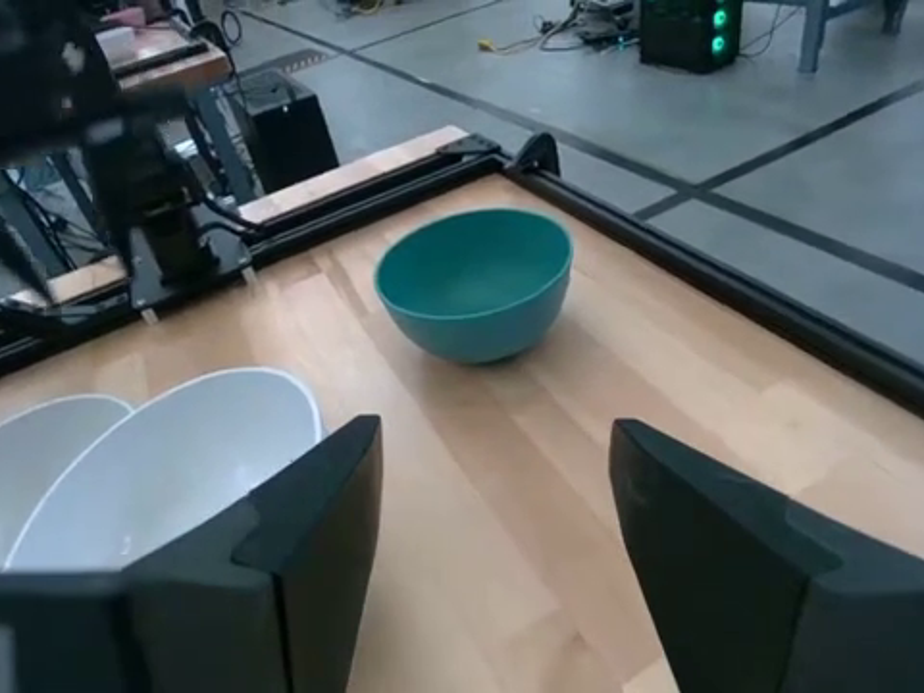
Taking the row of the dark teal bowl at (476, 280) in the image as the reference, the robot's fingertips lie below it.
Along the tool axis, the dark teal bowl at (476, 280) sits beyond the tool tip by 0.428 metres.
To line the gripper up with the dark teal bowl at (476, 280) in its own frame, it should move 0.016 metres right and 0.080 metres down.
